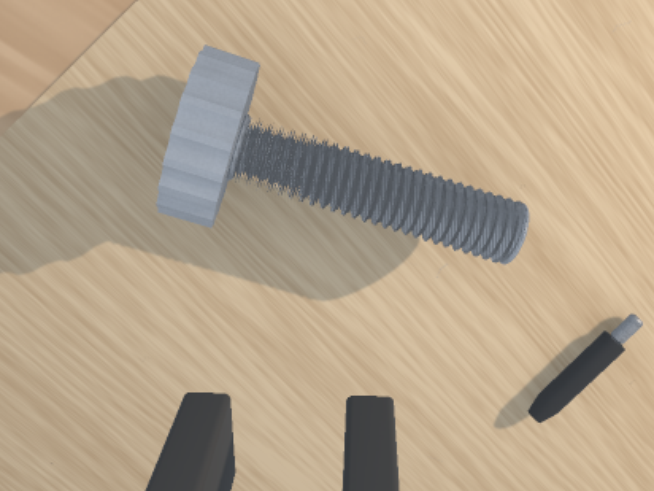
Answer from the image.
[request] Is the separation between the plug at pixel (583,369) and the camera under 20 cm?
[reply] Nope.
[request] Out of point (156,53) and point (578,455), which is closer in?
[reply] Point (156,53).
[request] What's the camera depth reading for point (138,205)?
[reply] 23.6 cm.
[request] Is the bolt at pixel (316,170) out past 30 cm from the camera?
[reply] Nope.
